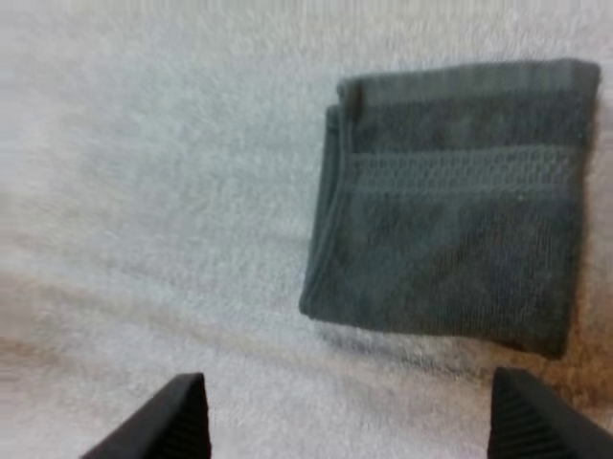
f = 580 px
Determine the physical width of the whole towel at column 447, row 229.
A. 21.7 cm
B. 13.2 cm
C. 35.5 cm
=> B
